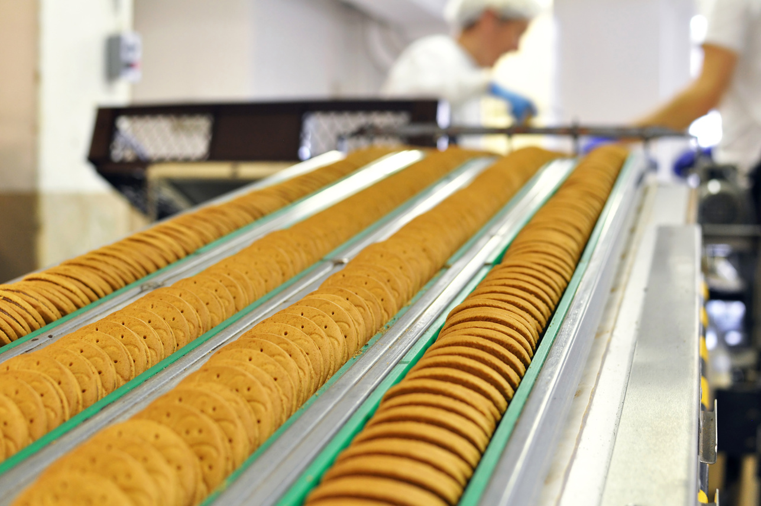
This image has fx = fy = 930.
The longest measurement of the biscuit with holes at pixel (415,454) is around eight centimetres.
